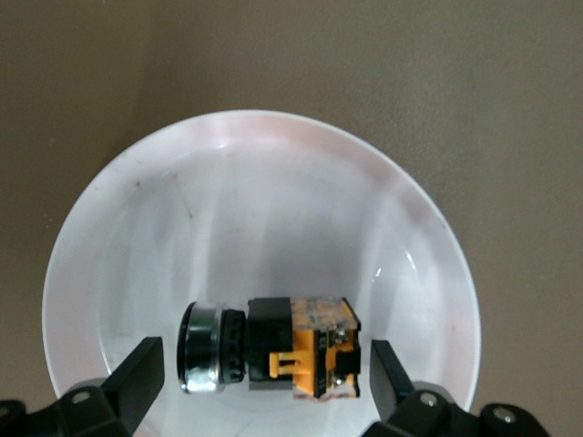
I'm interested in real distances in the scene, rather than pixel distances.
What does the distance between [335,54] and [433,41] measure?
4.1 centimetres

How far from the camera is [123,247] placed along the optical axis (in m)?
0.165

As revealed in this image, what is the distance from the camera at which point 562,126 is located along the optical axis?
14.5 cm

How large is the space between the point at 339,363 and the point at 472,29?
0.477 ft

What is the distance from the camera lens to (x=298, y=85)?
156 millimetres

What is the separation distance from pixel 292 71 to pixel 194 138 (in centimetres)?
5.3

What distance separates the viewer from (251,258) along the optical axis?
16.1 centimetres

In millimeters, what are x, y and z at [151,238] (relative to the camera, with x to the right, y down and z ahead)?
(-66, 9, 164)

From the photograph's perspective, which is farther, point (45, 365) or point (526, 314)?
point (45, 365)

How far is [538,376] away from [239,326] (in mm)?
133

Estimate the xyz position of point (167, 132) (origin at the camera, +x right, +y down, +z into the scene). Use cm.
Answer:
(-5.2, -3.6, 14.5)

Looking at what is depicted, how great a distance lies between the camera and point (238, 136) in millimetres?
150

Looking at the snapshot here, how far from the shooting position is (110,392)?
113 mm

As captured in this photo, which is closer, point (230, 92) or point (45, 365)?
point (230, 92)

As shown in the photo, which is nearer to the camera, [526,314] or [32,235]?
[526,314]

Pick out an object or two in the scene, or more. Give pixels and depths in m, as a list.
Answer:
- switch [269, 348]: 0.126 m

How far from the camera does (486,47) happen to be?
146 mm

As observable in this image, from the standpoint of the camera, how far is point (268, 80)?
0.517 feet
